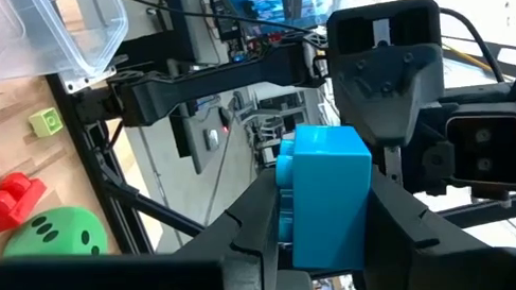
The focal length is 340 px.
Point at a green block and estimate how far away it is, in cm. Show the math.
Pixel: (46, 119)
Endpoints: (40, 110), (52, 134)
Size in pixels = √((52 - 40)² + (134 - 110)²) = 27 px
Real size ≈ 3.6 cm
Depth = focal length × real size / size in pixels = 340 × 3.6 / 27 = 45.3 cm
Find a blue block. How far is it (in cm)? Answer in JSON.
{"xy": [325, 171], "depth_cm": 8.7}
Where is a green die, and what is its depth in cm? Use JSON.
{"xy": [64, 231], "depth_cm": 39.3}
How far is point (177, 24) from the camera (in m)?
0.959
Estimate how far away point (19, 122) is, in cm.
45.4
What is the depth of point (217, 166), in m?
4.357
